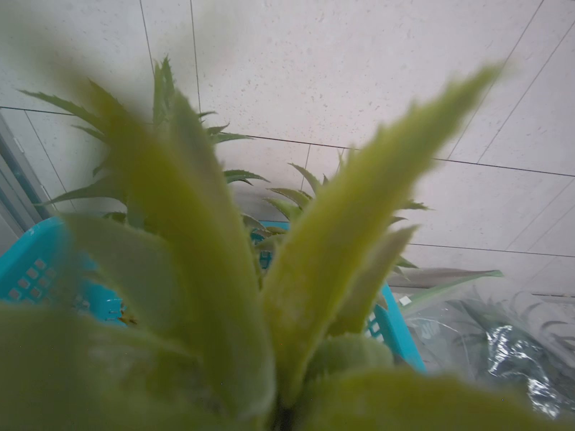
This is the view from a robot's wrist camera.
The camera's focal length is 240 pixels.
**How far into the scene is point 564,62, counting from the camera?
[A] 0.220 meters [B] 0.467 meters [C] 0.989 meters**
A

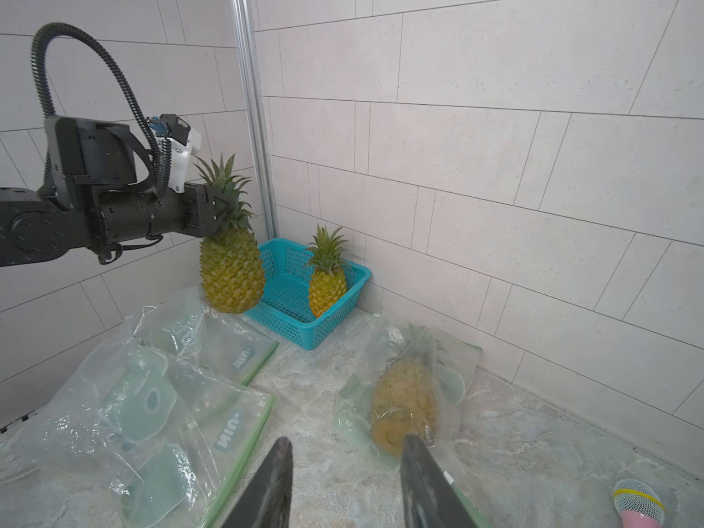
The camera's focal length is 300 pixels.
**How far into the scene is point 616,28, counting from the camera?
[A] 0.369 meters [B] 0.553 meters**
A

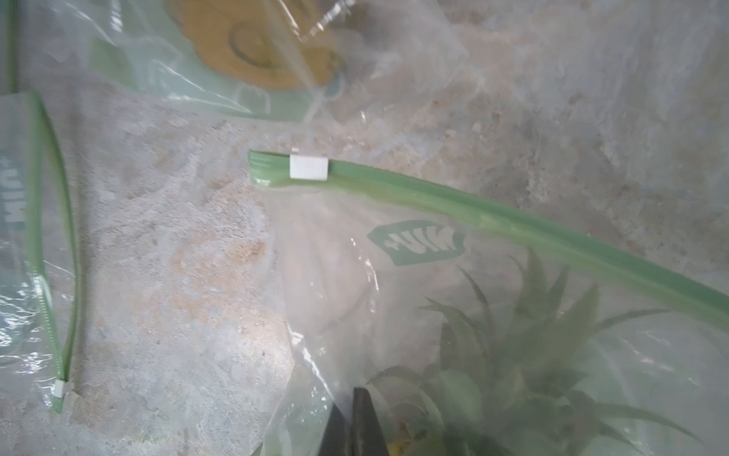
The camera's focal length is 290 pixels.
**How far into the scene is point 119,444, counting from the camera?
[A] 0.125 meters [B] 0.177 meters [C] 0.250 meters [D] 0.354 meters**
C

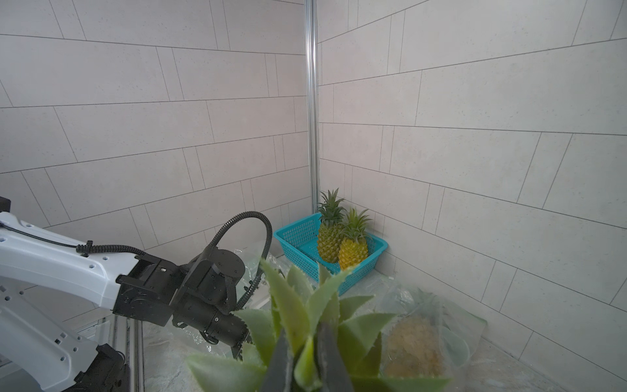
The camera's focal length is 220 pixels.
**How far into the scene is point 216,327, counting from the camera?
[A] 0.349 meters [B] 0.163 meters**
A

